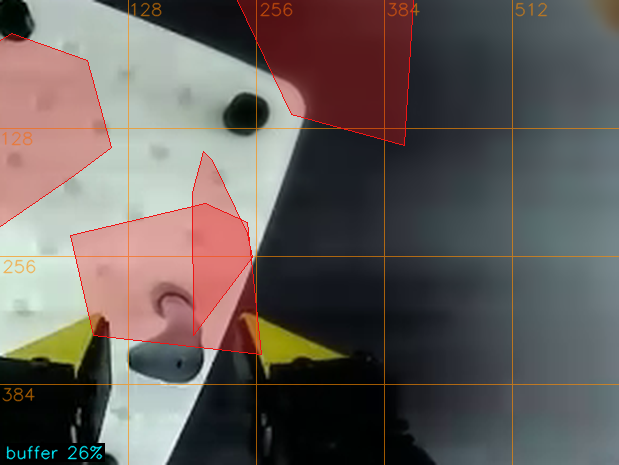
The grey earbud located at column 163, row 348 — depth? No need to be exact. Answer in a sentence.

Looking through the camera, the grey earbud located at column 163, row 348 is about 0.10 m away.

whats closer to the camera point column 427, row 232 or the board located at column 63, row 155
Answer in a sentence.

Looking at point column 427, row 232 and the board located at column 63, row 155, the camera sits closer to the board located at column 63, row 155.

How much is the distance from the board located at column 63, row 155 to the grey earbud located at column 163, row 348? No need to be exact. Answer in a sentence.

The board located at column 63, row 155 and the grey earbud located at column 163, row 348 are 0.07 m apart.

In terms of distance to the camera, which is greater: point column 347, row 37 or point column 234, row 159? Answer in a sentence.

Between point column 347, row 37 and point column 234, row 159, the greater distance from the camera belongs to point column 347, row 37.

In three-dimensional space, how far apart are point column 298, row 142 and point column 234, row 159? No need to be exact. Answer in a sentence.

Point column 298, row 142 and point column 234, row 159 sit about 0.03 m from each other.

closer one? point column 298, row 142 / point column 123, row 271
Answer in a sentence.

Out of point column 298, row 142 and point column 123, row 271, closest to the camera is point column 123, row 271.

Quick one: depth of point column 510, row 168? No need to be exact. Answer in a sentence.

The estimated depth of point column 510, row 168 from the camera is 0.20 m.

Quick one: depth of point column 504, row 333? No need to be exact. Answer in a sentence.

From the lens, point column 504, row 333 is about 0.20 m away.

